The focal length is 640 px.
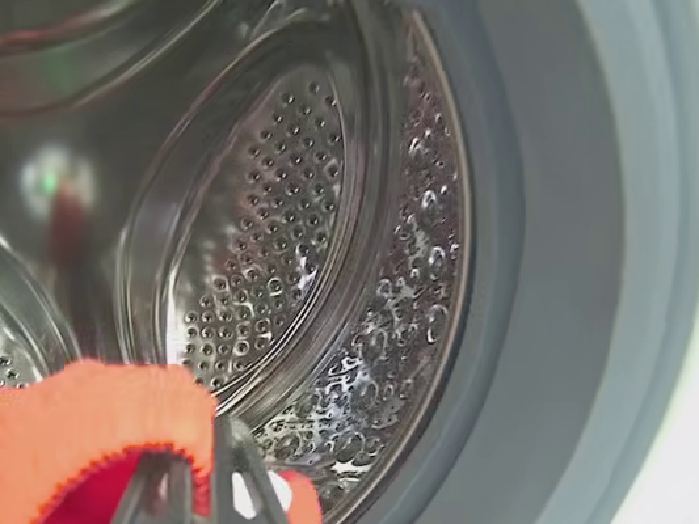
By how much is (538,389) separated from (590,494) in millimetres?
32

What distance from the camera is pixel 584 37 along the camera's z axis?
14.1cm

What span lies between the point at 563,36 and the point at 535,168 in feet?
0.108

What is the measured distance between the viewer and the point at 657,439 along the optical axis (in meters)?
0.194

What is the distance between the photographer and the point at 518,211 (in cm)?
17.8

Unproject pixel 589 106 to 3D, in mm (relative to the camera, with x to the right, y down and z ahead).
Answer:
(47, -30, 150)

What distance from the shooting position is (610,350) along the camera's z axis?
6.73 inches

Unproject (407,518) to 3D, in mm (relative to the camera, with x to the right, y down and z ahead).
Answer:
(20, 89, 218)

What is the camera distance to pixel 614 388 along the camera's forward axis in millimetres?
175

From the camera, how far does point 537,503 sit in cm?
18.6

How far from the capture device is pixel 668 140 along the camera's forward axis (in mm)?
157

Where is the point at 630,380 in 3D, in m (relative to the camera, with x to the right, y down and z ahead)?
(0.068, 0.031, 0.176)

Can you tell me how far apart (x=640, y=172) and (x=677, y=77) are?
0.019 meters

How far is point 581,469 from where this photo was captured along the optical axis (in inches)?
7.17

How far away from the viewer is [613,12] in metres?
0.141
